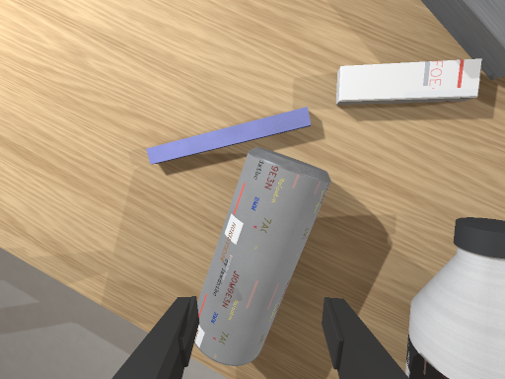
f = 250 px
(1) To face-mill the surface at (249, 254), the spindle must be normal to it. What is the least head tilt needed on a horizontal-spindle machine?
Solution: 83 degrees
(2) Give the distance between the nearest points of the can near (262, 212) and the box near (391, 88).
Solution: 4 centimetres
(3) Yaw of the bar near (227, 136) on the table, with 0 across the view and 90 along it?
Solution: 13 degrees
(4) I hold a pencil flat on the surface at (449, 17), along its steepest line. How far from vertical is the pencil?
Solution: 0 degrees
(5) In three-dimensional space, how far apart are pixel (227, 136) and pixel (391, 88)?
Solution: 11 centimetres
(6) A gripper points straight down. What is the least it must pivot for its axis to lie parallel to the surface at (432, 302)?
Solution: 6 degrees
